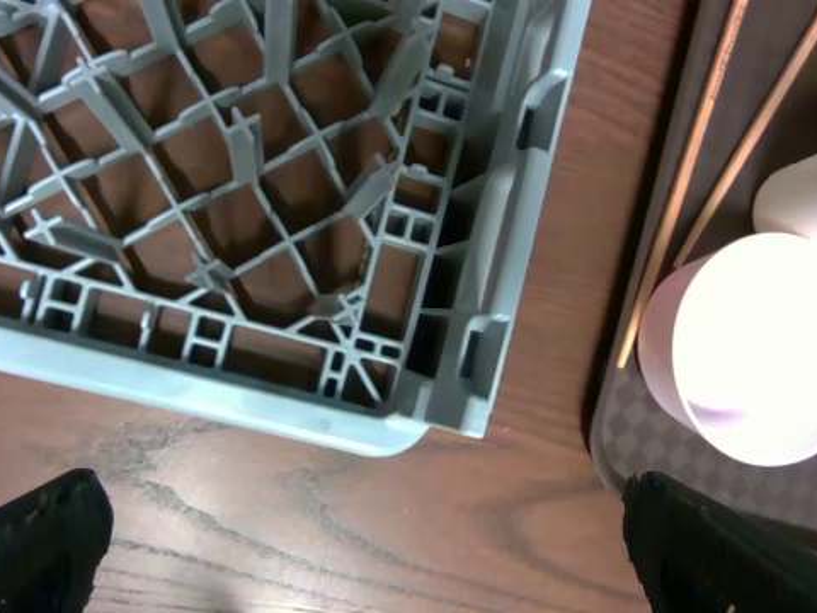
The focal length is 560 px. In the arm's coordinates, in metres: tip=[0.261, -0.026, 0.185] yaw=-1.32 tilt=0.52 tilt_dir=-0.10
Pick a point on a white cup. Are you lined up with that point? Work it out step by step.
White cup: at (756, 324)
Spot straight below the gripper: (290, 384)
Offset right in the picture: about 0.267 m
Offset up in the picture: about 0.034 m
Picture right, in the arm's axes = (cos(yaw), sin(yaw)) = (cos(-1.32), sin(-1.32)) = (0.248, -0.969)
Picture up, in the arm's axes = (-sin(yaw), cos(yaw)) = (0.969, 0.248)
Move = offset right * picture right + offset up * picture up = 0.267 * (0.248, -0.969) + 0.034 * (0.969, 0.248) = (0.099, -0.250) m
Goal = tip + move = (0.261, -0.026) + (0.099, -0.250) = (0.360, -0.276) m
Length of the move = sqrt(0.099^2 + (-0.250)^2) = 0.269 m
Lined up (within 0.02 m)? 0.269 >= 0.02, so no
